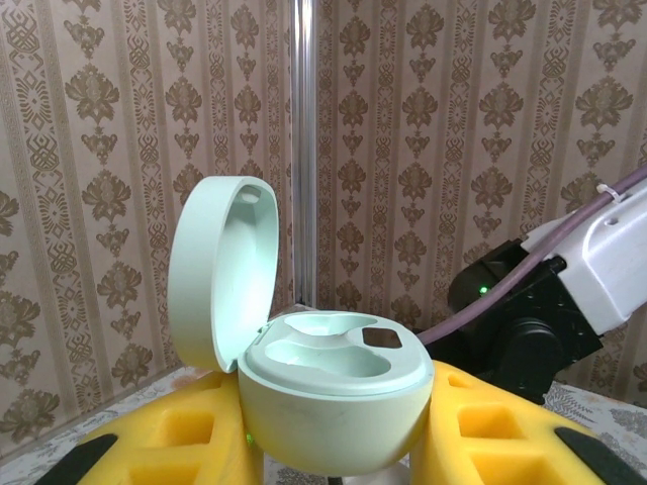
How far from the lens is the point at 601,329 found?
0.222 metres

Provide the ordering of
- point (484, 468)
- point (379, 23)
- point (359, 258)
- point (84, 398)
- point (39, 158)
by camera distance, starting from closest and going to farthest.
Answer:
point (484, 468) → point (39, 158) → point (84, 398) → point (379, 23) → point (359, 258)

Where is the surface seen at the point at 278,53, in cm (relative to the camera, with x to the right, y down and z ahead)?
(-9.7, -38.1, 78.5)

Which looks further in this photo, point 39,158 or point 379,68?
point 379,68

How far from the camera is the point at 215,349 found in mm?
77

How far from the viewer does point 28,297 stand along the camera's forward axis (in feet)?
1.619

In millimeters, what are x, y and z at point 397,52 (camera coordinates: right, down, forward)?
(131, -353, 722)

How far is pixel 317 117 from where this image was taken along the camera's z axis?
850 mm

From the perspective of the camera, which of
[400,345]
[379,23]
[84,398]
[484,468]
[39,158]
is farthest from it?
[379,23]

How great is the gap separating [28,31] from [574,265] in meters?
0.596

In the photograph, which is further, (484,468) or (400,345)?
(400,345)

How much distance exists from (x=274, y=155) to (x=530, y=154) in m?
0.481

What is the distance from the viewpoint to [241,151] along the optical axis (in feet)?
2.455

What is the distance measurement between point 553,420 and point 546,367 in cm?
17.0

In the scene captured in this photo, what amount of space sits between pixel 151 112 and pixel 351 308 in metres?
0.575

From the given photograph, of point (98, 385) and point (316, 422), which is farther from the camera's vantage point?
point (98, 385)

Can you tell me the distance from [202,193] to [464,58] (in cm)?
70.5

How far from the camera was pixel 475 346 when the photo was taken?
0.226 metres

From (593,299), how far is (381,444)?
205 mm

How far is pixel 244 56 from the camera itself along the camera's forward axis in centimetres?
71.6

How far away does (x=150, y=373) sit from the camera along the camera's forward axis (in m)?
0.655

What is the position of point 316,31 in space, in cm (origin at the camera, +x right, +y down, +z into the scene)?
(-2.1, -43.6, 80.7)

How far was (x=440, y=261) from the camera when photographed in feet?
2.498
